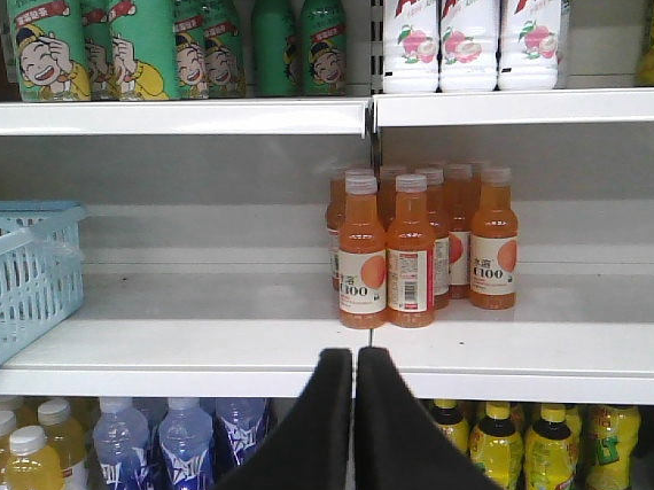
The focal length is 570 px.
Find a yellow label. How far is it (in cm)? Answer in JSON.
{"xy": [547, 465], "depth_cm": 71.9}
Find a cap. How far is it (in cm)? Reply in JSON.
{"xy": [53, 411], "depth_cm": 77.3}
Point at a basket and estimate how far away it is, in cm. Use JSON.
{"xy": [36, 258], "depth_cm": 70.3}
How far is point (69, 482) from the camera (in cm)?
77.2
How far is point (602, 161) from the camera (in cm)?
89.0
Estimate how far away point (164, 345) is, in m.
0.710
